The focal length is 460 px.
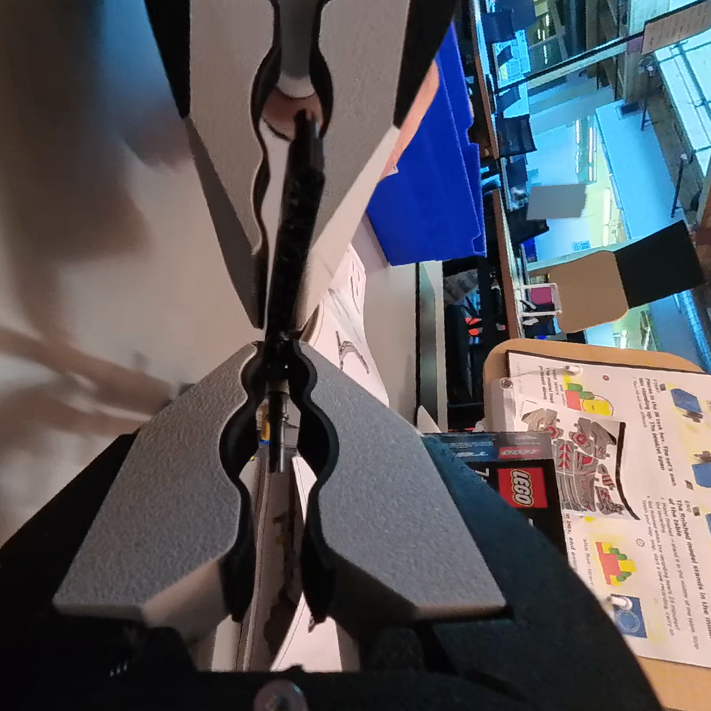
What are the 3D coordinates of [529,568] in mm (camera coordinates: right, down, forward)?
(24, 32, 72)

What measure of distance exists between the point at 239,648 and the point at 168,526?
17.9cm

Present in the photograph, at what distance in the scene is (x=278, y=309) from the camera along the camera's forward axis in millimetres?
132

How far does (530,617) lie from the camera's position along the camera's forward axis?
0.213ft

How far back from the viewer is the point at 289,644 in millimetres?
205

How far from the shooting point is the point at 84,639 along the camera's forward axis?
0.051 metres

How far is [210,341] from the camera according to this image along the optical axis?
22.6cm

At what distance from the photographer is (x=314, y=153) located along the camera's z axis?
0.369ft

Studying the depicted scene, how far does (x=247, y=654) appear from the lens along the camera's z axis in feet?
0.670

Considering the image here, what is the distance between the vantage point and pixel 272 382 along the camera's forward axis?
136 millimetres

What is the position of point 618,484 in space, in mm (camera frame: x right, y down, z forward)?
(240, 128, 484)

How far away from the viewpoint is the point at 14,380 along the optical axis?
12.8 cm

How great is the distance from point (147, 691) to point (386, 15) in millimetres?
167

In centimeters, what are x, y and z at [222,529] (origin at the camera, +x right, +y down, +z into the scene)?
(-2.2, 2.8, 7.0)
